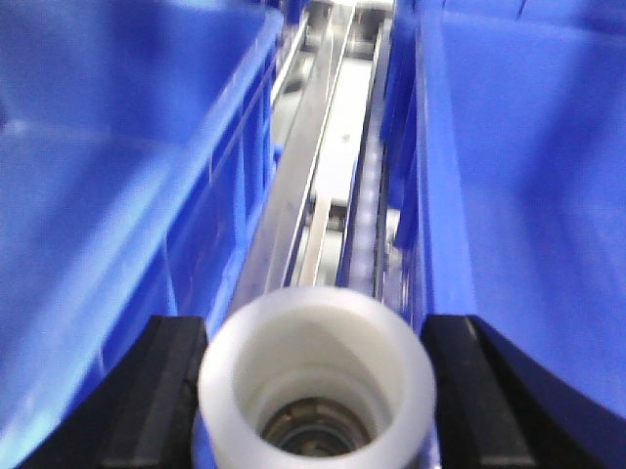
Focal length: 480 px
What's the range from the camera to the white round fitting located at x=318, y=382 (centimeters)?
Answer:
Roughly 11.0 centimeters.
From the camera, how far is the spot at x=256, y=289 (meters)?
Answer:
Roughly 0.371 meters.
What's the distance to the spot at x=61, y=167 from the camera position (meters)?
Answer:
Roughly 0.490 meters.
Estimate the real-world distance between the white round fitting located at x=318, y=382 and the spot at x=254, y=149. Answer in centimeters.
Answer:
Roughly 32.9 centimeters.
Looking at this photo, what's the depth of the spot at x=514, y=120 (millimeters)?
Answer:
Roughly 445 millimeters.
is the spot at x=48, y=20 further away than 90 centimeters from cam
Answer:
Nope.
